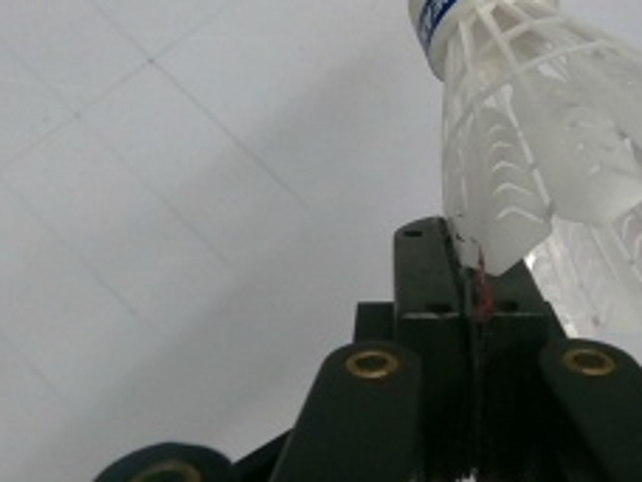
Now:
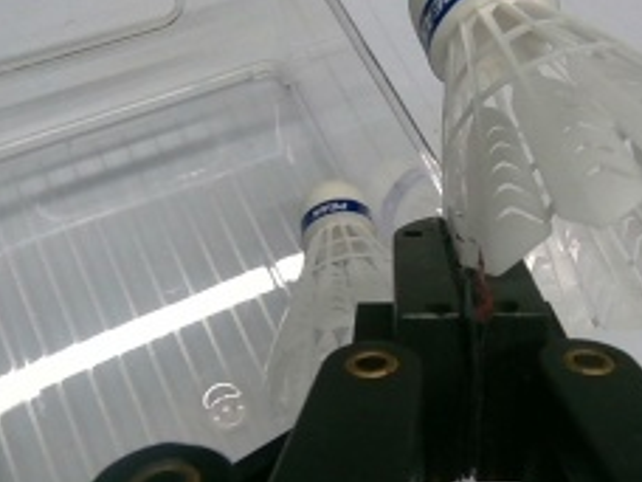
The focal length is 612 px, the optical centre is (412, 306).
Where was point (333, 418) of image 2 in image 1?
on the gripper
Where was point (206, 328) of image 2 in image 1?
out of view
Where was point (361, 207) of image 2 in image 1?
out of view
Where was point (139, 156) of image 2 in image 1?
out of view
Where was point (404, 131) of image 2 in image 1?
out of view
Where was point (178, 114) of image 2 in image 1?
out of view
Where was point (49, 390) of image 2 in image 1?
out of view
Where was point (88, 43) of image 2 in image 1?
out of view
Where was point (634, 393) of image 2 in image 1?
on the gripper
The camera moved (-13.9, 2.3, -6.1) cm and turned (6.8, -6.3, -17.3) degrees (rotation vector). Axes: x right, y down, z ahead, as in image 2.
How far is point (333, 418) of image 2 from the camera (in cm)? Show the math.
Match in image 1: it moves with the camera, so can't triangulate
Estimated depth ≈ 7.0 cm
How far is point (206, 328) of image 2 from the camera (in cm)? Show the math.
Match in image 1: out of view, so can't triangulate
Estimated depth ≈ 21.7 cm
